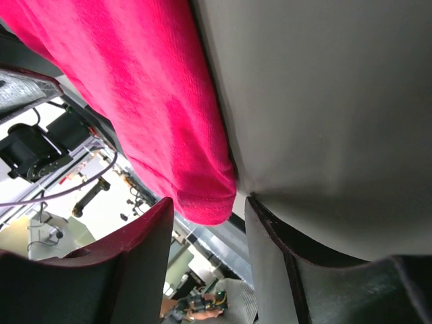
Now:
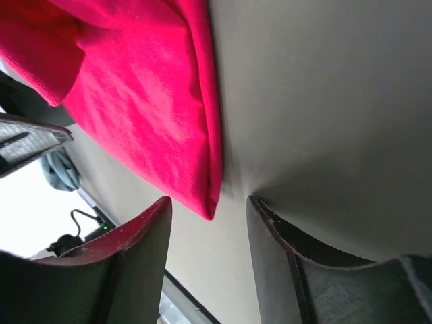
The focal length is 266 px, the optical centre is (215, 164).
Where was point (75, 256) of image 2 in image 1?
on the gripper
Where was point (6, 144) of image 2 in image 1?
out of view
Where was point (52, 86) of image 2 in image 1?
moved
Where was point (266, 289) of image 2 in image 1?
on the gripper
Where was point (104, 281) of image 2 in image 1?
on the gripper
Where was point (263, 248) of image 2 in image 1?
on the gripper
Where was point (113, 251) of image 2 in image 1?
on the gripper
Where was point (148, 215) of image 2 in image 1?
on the gripper
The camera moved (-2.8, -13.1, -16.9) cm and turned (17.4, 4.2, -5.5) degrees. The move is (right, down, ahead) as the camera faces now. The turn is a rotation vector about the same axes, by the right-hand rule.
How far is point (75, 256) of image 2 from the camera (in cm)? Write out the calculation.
In image 1: it moves with the camera, so can't triangulate
Depth ≈ 6.9 cm
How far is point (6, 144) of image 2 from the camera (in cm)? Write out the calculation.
In image 1: out of view, so can't triangulate
Depth ≈ 23.4 cm
